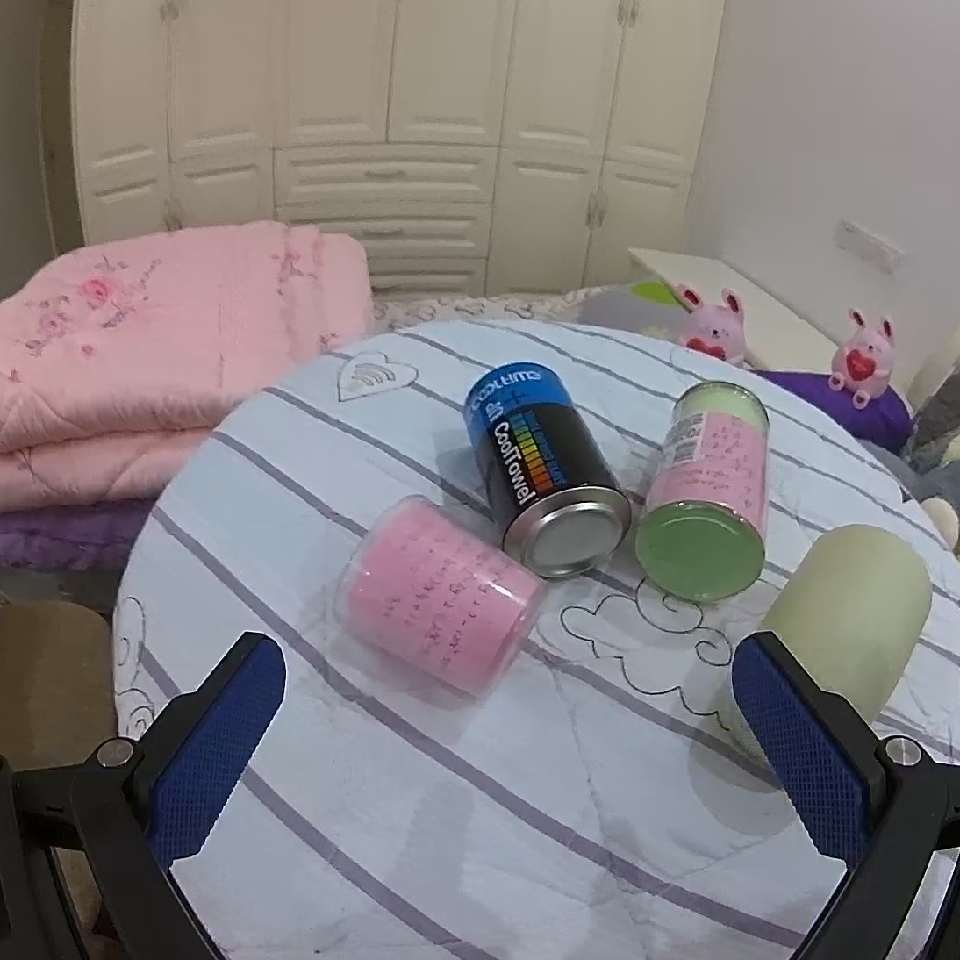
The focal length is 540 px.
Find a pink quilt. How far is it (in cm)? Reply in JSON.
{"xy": [80, 392], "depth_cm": 59.1}
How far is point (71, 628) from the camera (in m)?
0.459
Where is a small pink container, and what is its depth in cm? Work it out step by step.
Position in the image: (426, 591)
Endpoints: (360, 545), (514, 653)
Size in pixels = √((514 − 360)² + (653 − 545)²) = 188 px
Actual size ≈ 6.9 cm
Distance from the camera = focal length × actual size / size in pixels = 540 × 6.9 / 188 = 19.8 cm
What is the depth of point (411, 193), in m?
1.684
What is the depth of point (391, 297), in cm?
191.5
